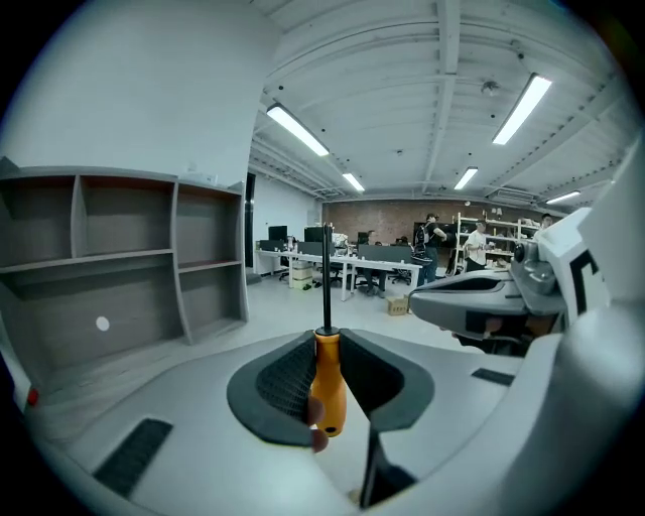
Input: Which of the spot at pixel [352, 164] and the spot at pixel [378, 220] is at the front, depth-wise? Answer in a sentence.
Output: The spot at pixel [352, 164] is closer to the camera.
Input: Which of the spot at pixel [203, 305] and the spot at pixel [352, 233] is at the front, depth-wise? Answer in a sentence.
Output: The spot at pixel [203, 305] is closer to the camera.
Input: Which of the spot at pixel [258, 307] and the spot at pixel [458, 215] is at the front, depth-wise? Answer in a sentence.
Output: The spot at pixel [258, 307] is closer to the camera.
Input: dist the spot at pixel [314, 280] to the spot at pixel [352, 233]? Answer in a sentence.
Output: That's roughly 6.8ft.
